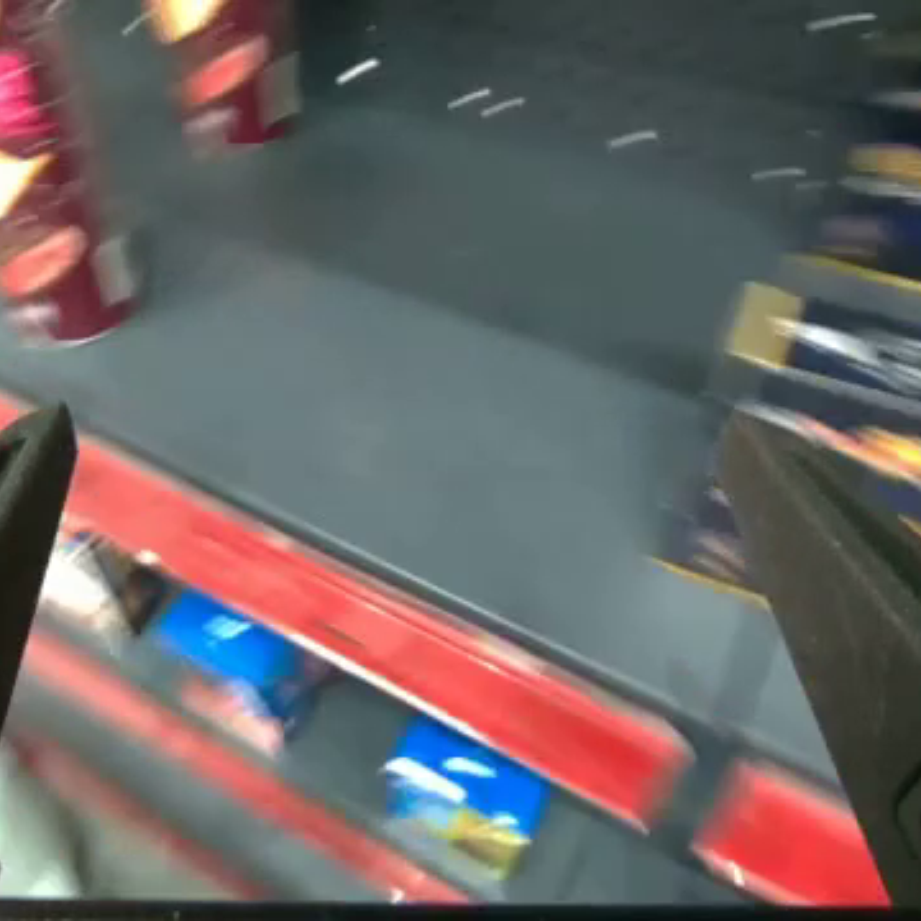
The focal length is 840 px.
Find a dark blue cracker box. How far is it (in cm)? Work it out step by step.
Location: (466, 794)
Opposite edges: (392, 757), (534, 834)
Size in the image = √((534 - 392)² + (834 - 757)²) = 162 px
Physical size ≈ 9.7 cm
Distance from the camera = focal length × physical size / size in the image = 840 × 9.7 / 162 = 50.3 cm
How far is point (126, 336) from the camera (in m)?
0.398
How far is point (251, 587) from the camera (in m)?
0.336
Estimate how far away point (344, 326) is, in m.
0.392
